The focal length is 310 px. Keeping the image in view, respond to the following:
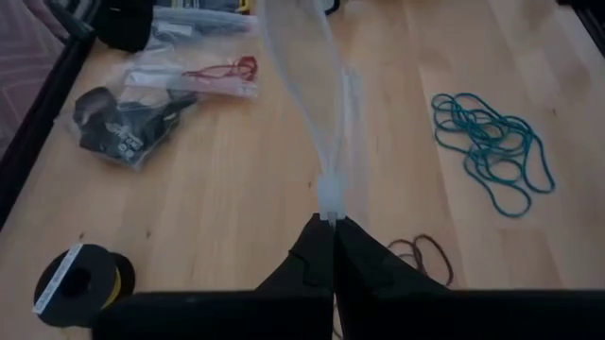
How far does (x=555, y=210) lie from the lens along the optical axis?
307 millimetres

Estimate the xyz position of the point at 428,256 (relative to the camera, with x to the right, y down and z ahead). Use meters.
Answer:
(0.119, 0.080, 0.291)

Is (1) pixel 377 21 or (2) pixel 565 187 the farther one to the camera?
(1) pixel 377 21

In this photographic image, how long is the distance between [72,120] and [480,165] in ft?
1.54

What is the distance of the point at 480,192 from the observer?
1.050ft

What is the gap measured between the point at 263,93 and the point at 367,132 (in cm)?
14.2

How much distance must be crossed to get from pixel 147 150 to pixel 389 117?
28.2cm

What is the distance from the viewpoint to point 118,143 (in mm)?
327

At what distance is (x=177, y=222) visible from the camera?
31.7 cm

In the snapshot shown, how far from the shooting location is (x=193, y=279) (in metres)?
0.29

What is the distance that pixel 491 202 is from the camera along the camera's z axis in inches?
12.36

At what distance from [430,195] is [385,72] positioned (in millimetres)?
181

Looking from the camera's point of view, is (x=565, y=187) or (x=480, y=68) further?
(x=480, y=68)

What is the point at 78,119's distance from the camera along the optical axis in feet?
1.17

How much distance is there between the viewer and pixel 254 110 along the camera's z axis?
382 mm

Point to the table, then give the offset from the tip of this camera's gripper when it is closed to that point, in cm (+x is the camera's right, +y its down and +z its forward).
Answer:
(236,189), offset (-8.3, -0.1, 22.2)

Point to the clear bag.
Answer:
[312,85]

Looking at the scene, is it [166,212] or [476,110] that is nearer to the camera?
[166,212]

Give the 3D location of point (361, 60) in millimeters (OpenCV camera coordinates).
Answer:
(78, -153, 417)
